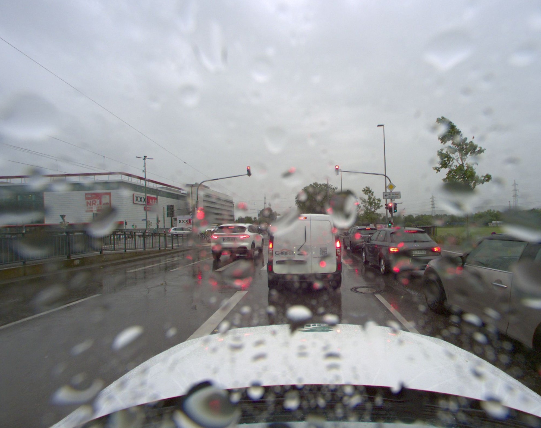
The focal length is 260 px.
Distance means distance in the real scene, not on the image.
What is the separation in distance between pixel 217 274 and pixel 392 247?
742cm

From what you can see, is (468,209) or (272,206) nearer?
(272,206)

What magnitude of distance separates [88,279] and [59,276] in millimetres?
1984

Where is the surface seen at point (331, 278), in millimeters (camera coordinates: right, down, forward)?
(1381, 1418, 5646)

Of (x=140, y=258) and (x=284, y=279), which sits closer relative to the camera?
(x=284, y=279)

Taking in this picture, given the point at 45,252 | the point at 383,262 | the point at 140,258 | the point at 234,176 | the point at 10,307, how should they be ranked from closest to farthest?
1. the point at 383,262
2. the point at 10,307
3. the point at 45,252
4. the point at 140,258
5. the point at 234,176

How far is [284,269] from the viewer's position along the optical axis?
19.2 ft

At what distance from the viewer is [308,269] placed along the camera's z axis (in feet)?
18.8

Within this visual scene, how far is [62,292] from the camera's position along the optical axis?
32.7 ft

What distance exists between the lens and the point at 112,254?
12.3m

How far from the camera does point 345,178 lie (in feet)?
75.5

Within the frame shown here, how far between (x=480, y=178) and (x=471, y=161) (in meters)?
1.95

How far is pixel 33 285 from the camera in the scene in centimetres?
824

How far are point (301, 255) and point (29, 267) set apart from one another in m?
8.38

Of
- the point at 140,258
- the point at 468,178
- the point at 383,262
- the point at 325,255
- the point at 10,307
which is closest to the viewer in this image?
the point at 325,255

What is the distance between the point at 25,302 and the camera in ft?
28.8

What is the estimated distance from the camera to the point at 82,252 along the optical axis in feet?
35.8

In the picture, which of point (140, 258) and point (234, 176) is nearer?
point (140, 258)

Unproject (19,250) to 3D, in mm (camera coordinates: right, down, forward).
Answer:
(-7180, 1078, 8804)

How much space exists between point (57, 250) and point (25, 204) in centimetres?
1599

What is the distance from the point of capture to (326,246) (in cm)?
576

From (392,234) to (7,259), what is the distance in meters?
10.9

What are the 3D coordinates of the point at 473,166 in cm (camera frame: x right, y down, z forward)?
(1324, -309, 1547)
